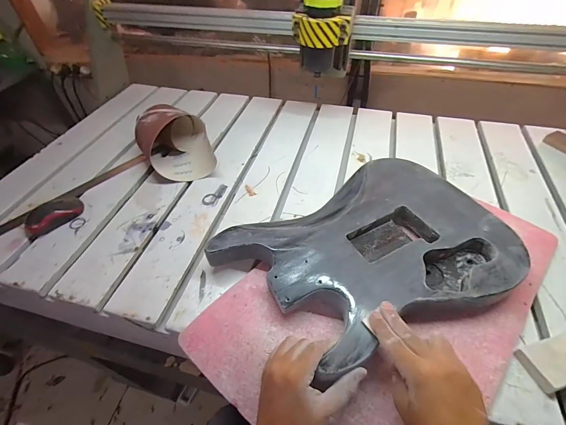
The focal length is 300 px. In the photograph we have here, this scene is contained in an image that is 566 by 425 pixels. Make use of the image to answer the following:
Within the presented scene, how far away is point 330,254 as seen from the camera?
1.430 ft

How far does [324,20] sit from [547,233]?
549 mm

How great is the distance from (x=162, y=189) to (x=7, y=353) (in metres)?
1.12

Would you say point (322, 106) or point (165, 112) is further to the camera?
point (322, 106)

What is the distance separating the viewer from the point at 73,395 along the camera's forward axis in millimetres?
1066

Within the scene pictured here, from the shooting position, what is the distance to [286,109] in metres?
0.84

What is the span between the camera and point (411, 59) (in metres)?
0.88

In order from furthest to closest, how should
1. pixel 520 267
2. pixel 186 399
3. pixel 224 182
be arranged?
pixel 186 399
pixel 224 182
pixel 520 267

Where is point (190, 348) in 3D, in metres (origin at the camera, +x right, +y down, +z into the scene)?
(-0.125, 0.183, 0.400)

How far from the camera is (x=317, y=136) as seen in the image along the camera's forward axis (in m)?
0.74

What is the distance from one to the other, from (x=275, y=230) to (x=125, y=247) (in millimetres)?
272

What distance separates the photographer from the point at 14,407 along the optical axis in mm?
1031

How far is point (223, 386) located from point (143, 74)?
1.08 m

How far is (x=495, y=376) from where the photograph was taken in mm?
363

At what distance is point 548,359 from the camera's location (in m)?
0.37

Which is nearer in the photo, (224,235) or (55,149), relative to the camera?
(224,235)

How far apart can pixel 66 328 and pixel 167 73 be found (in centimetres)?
108.5

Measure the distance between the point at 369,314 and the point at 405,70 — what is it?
31.49 inches

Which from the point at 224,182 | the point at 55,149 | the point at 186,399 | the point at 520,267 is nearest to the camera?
the point at 520,267

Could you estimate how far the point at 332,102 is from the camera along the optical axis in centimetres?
97.6

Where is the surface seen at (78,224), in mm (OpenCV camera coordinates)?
(-383, 22, 557)

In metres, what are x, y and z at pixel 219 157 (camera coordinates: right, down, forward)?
(-0.145, -0.125, 0.682)

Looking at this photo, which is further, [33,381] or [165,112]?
[33,381]
